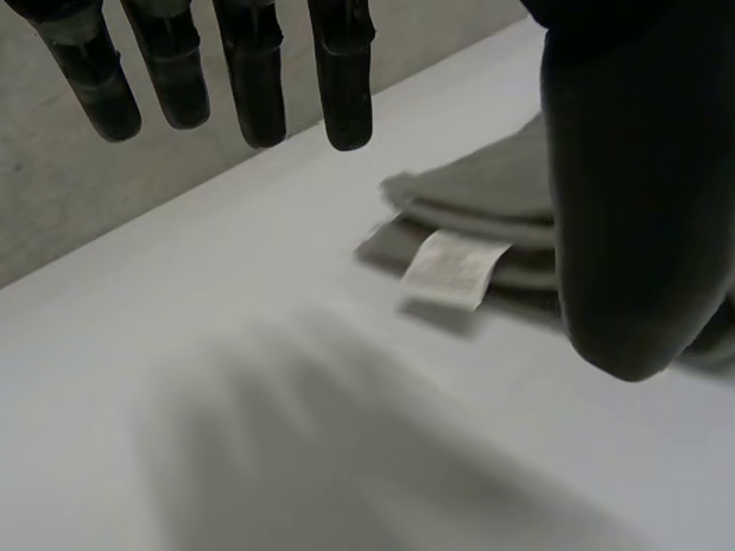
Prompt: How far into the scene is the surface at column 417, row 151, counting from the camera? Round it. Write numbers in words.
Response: fifty-seven centimetres

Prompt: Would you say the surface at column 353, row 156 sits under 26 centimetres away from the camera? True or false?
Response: false

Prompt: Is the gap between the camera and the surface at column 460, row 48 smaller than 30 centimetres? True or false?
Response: false

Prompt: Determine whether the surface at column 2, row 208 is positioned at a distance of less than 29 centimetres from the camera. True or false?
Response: false

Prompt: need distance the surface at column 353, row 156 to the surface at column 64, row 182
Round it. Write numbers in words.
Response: thirty-one centimetres

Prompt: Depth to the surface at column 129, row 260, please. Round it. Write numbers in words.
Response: fifty-three centimetres

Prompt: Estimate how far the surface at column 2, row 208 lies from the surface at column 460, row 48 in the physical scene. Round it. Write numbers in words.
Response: sixty-four centimetres

